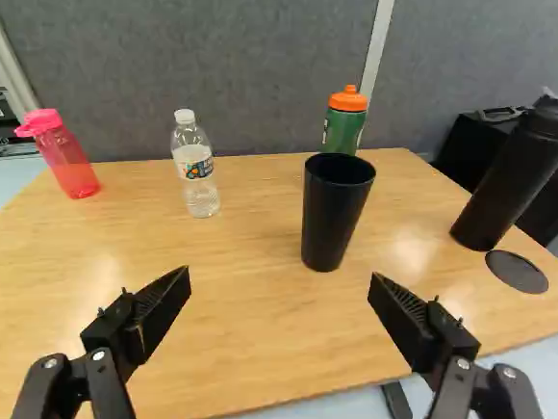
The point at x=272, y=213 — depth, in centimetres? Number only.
47.7
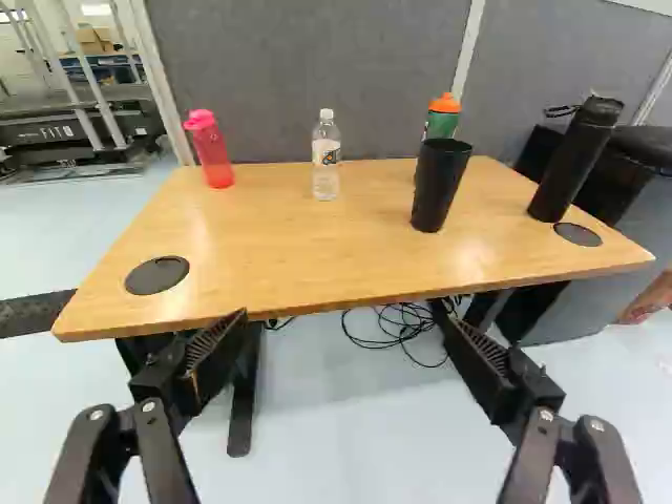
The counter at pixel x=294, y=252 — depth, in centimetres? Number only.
47.1
